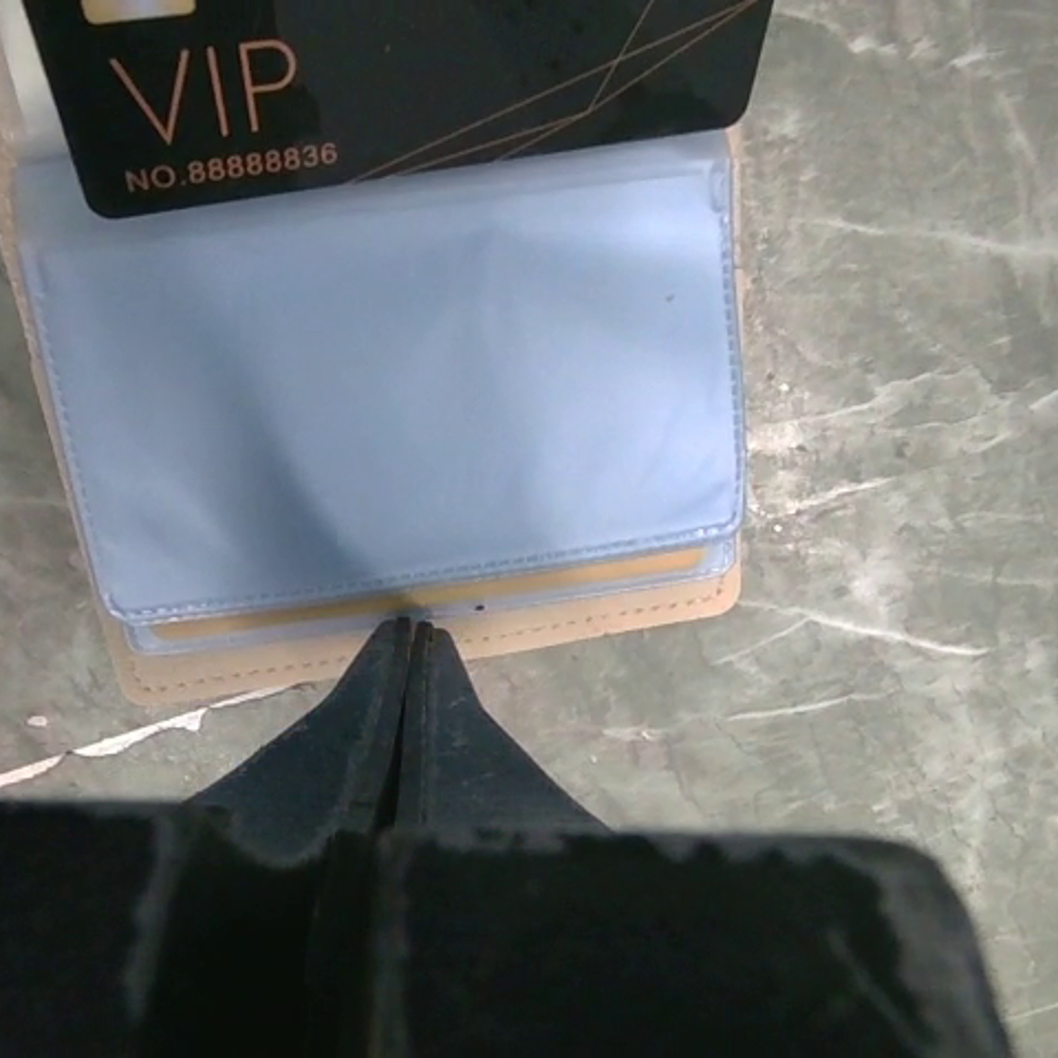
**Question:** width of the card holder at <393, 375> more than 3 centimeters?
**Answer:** Yes

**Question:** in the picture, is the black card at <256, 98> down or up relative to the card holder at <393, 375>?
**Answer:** up

